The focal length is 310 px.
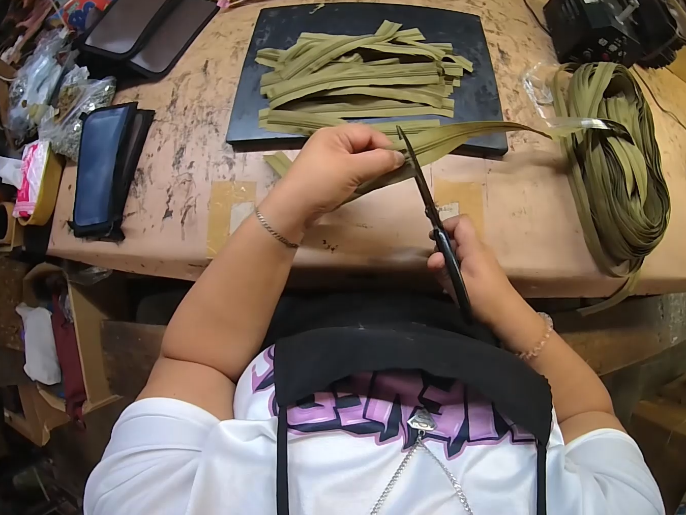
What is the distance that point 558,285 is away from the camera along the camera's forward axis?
1.312 ft

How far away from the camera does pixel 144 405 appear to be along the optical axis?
0.192 meters

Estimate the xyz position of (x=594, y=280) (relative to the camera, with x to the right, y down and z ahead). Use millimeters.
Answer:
(408, 39, 389)

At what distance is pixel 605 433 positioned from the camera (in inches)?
7.11

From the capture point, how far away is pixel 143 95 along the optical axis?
0.454 m

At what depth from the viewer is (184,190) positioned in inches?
16.90

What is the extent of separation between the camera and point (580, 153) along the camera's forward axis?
366 mm

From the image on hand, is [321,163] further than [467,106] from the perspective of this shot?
No

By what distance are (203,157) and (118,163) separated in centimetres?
16.6

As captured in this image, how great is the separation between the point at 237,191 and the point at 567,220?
0.502 metres

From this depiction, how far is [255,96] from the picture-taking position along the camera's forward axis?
408 millimetres

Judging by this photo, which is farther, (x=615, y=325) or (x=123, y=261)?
(x=615, y=325)

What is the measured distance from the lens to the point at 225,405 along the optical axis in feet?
0.790

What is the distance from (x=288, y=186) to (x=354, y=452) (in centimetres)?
21.2

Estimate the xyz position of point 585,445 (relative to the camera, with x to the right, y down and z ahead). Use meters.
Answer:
(0.211, 0.170, 0.176)

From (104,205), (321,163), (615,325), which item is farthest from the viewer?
(615,325)

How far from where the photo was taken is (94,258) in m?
0.441

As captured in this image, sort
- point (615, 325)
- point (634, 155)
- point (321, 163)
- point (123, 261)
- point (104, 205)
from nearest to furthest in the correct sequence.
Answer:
point (321, 163), point (634, 155), point (104, 205), point (123, 261), point (615, 325)

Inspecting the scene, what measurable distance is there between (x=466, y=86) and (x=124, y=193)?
569mm

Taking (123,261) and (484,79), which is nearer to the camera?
(484,79)

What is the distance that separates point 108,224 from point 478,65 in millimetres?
645

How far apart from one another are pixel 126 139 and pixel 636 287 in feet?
3.132

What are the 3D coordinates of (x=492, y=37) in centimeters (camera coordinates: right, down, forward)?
(26.9, -41.4, 42.8)
